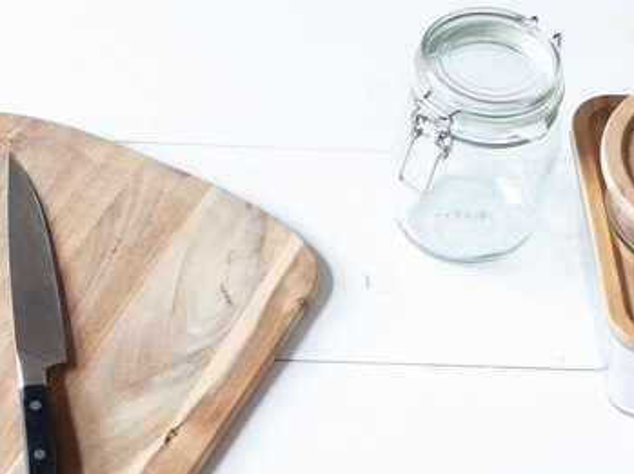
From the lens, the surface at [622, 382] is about 1.24 meters away.
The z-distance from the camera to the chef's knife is 1.23 meters.
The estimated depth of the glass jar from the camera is 1.24 meters.
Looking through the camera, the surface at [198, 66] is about 1.39 meters away.
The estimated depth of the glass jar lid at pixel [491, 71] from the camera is 1.24 meters.
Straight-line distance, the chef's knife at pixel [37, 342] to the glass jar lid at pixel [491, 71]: 0.33 meters.
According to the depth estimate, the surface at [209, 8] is 1.41 meters from the camera.
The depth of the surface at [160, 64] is 1.39 meters.
